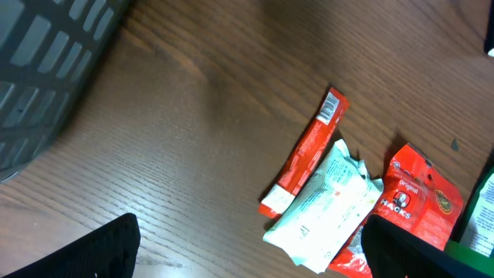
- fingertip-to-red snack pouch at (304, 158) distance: 18 cm
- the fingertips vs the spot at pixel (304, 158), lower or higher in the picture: lower
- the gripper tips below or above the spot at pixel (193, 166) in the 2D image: below
